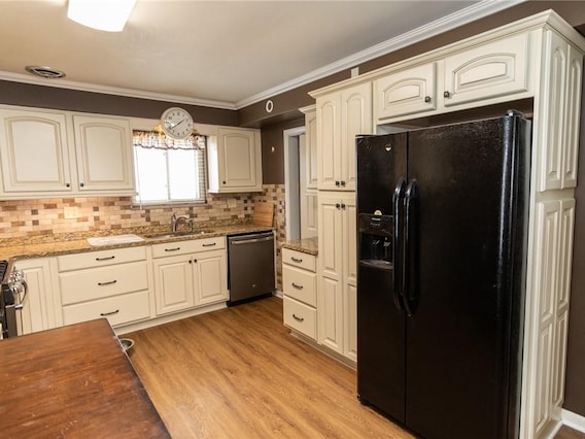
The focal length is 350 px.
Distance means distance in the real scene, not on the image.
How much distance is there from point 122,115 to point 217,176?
1.18 m

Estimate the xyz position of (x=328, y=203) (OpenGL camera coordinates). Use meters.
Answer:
(0.27, 0.12, -2.66)

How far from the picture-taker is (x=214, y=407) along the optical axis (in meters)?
2.25

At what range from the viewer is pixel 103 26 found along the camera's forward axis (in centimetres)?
195

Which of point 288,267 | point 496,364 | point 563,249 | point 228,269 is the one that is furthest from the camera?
point 228,269

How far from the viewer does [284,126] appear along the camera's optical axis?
162 inches

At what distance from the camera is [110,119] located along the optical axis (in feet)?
11.0

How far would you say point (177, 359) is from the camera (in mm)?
2862

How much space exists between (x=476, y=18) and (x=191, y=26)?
5.64 ft

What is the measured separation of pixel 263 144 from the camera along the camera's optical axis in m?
4.45

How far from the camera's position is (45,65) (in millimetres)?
2744

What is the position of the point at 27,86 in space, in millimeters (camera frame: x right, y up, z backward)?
(-2354, 1183, -3014)

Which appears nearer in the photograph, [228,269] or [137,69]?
[137,69]

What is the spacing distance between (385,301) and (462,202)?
2.33ft

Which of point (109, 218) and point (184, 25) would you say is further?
point (109, 218)

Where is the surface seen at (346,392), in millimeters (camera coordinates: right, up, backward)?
(367, -1179, -2402)

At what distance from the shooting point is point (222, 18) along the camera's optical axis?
210 centimetres

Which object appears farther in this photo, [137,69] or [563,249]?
[137,69]

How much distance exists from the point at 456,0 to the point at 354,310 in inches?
79.0

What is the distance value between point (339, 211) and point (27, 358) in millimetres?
1973

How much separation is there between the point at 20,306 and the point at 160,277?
1.57m

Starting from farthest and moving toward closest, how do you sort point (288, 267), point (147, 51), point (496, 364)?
point (288, 267), point (147, 51), point (496, 364)

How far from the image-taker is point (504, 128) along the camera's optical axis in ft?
4.97
